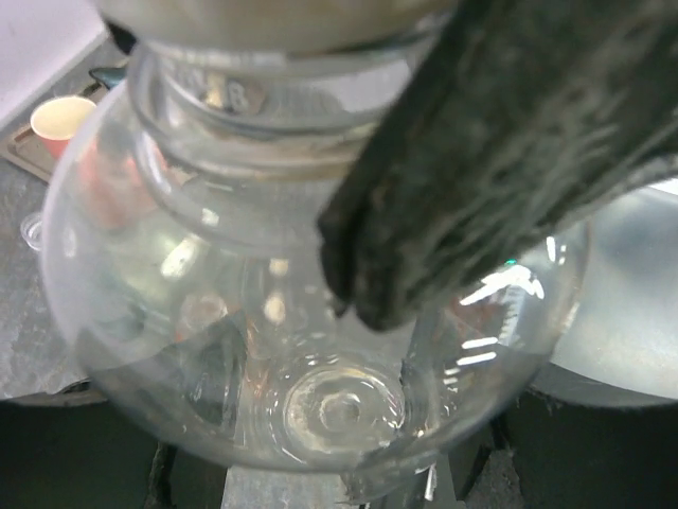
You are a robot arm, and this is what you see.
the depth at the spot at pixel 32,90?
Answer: 72.3 cm.
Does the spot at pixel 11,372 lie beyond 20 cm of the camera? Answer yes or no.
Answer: Yes.
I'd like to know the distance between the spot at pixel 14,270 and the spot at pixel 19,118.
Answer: 30.9 cm.
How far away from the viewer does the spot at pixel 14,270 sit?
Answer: 53.9 cm.
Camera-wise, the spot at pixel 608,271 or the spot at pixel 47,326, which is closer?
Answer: The spot at pixel 47,326.
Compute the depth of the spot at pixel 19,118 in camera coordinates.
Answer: 68.6 cm.
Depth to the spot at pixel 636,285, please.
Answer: 63.0 cm.
